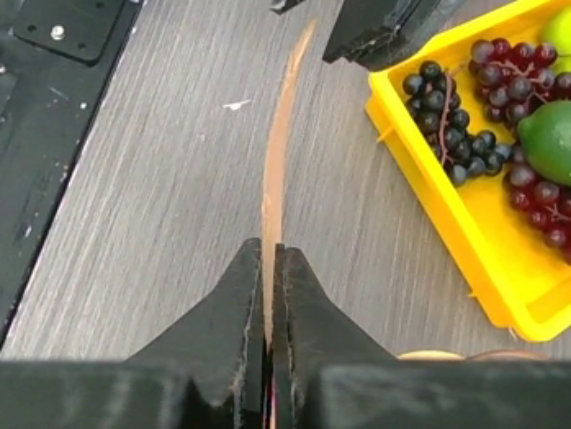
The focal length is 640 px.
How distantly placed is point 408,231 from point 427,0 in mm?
444

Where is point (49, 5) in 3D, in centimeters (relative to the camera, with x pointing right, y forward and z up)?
(-18.6, 49.5, 16.5)

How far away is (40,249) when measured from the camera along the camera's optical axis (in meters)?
0.459

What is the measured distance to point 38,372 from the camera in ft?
0.113

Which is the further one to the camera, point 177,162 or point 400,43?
point 177,162

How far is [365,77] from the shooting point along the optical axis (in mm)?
560

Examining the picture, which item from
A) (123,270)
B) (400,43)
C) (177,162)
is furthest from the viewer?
(177,162)

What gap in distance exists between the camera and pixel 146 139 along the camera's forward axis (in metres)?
0.497

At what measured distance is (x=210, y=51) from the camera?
0.530 m

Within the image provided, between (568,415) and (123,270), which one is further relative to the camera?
(123,270)

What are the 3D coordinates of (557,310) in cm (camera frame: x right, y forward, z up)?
(20.7, 49.1, -7.3)

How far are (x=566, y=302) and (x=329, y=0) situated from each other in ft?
1.064

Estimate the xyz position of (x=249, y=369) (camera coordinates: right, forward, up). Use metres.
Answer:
(-0.004, 0.079, -0.019)

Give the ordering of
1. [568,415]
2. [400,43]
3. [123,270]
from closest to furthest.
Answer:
[568,415], [400,43], [123,270]

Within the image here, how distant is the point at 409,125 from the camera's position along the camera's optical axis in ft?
1.601

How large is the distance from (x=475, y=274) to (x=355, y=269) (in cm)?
9.3

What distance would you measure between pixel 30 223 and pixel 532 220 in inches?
15.59

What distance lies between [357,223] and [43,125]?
25.6 centimetres

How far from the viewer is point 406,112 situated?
1.607ft

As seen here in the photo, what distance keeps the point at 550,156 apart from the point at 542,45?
11.5 centimetres

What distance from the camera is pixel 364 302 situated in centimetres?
50.9

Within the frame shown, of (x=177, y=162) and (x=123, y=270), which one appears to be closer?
(x=123, y=270)

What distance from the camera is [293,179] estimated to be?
1.703 feet
